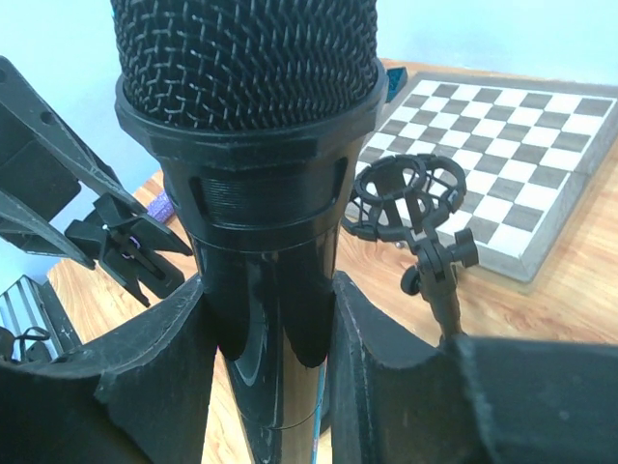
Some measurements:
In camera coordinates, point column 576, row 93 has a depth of 20.4 in.
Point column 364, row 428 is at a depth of 2.8 in.
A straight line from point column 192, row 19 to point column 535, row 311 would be 16.8 in long.
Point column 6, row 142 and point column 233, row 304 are 9.2 in apart.
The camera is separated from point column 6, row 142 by 9.7 in.
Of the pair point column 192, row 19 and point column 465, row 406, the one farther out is point column 192, row 19.
